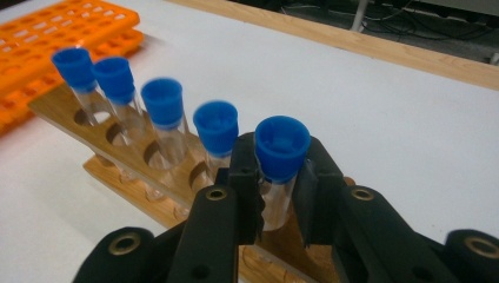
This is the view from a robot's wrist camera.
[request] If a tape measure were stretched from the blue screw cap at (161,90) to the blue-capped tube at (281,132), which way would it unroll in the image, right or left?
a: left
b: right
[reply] b
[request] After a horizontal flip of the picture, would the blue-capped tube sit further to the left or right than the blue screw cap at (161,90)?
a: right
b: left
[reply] b
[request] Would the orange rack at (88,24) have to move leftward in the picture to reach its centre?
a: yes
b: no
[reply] b
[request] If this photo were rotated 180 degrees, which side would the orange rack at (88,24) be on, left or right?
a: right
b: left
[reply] a
